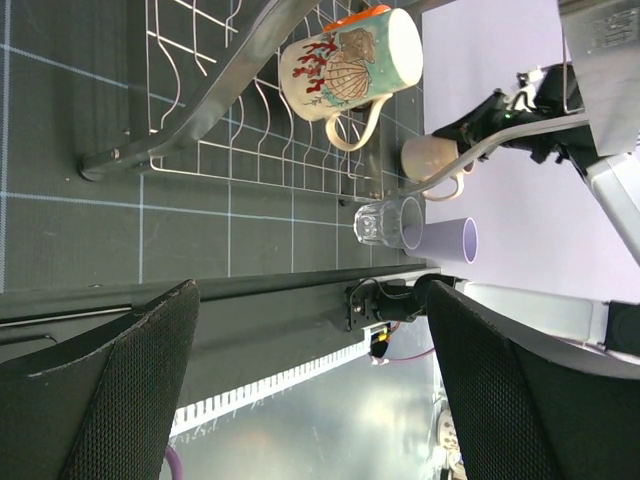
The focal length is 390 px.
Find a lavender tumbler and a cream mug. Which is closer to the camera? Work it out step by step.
Lavender tumbler: at (450, 240), depth ≈ 73.0 cm
Cream mug: at (356, 64), depth ≈ 39.3 cm
Compare the depths: 39.3 < 73.0
Closer: cream mug
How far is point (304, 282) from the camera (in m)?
0.558
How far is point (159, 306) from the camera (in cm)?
11.4
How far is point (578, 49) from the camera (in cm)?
16.6
